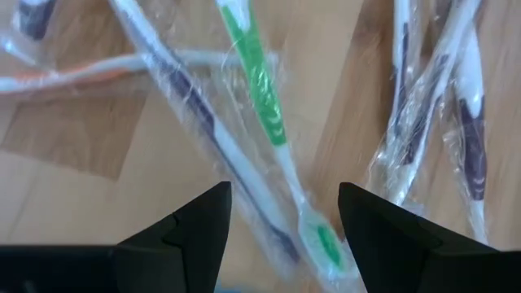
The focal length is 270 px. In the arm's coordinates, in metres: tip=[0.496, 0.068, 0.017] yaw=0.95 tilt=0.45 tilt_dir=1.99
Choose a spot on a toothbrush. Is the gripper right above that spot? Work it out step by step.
Toothbrush: pixel (321, 241)
Spot straight below the gripper: (274, 187)
Error right in the picture ≈ 0.022 m
Error up in the picture ≈ -0.025 m
Picture right, in the arm's axes = (cos(yaw), sin(yaw)) = (cos(0.95), sin(0.95)) = (0.582, 0.813)
Picture up, in the arm's axes = (-sin(yaw), cos(yaw)) = (-0.813, 0.582)
Move = error right · picture right + error up · picture up = 0.022 · (0.582, 0.813) + (-0.025) · (-0.813, 0.582) = (0.033, 0.003) m
New position = tip + move = (0.496, 0.068) + (0.033, 0.003) = (0.529, 0.071) m
Length of the move = √(0.033² + 0.003²) = 0.033 m
Lined up (within 0.02 m)? 0.033 ≥ 0.02, so no
